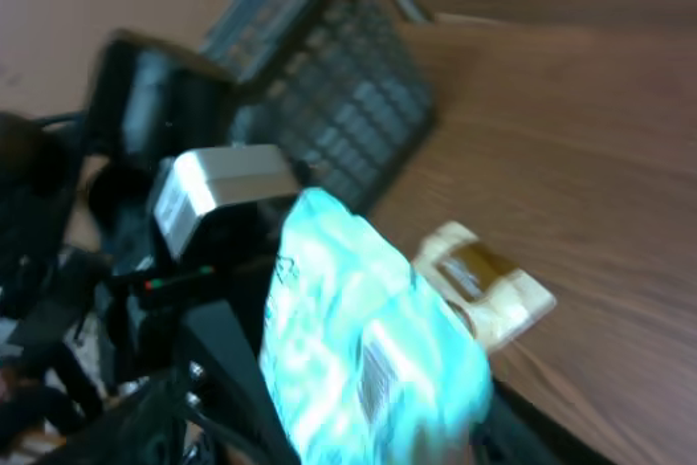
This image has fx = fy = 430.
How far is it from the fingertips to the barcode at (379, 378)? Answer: around 0.010m
